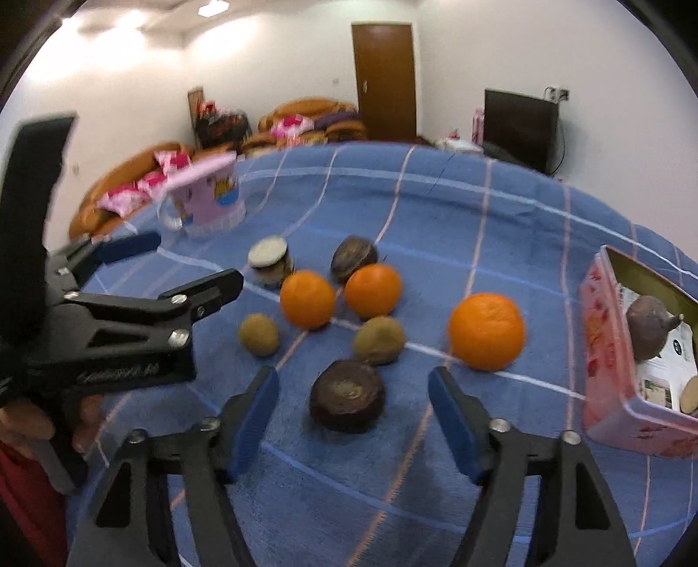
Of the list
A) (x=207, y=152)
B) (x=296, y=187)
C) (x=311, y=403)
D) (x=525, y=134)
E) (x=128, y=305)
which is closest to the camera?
(x=128, y=305)

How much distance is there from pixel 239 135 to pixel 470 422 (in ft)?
13.61

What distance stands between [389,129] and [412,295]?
436.9 centimetres

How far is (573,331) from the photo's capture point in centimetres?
15.0

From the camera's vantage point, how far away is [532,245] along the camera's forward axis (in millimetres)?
203

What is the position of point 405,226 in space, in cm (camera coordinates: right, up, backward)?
(5.2, 7.1, -24.8)

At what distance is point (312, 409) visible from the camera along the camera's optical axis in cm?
11.9

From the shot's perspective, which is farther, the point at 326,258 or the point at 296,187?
the point at 296,187

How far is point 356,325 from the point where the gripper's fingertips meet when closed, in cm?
5.0

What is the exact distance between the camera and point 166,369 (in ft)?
0.26

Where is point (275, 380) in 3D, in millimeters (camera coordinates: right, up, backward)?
(-32, -34, -105)

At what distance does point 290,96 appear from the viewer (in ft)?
10.13

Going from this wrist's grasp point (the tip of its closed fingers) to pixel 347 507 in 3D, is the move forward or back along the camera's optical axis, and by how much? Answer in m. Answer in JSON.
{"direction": "back", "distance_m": 0.034}

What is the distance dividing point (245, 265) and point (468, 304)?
189 millimetres

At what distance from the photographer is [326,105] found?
2981 mm

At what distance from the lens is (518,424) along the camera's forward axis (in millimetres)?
114

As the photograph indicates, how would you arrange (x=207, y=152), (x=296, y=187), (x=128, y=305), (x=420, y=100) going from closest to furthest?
(x=128, y=305)
(x=296, y=187)
(x=207, y=152)
(x=420, y=100)

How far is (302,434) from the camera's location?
0.12 meters

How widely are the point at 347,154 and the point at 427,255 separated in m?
0.17

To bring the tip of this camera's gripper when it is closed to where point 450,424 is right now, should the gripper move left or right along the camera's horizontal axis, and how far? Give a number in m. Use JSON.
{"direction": "right", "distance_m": 0.033}

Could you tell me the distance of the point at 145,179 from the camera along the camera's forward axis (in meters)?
1.77

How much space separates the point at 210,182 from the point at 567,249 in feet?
1.24

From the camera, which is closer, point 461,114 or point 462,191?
point 462,191

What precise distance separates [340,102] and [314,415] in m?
4.04

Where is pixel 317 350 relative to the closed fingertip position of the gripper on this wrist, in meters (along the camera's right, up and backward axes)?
(-0.022, 0.005, -0.034)

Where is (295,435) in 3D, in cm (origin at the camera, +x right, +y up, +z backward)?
(-2.9, -7.0, -12.4)
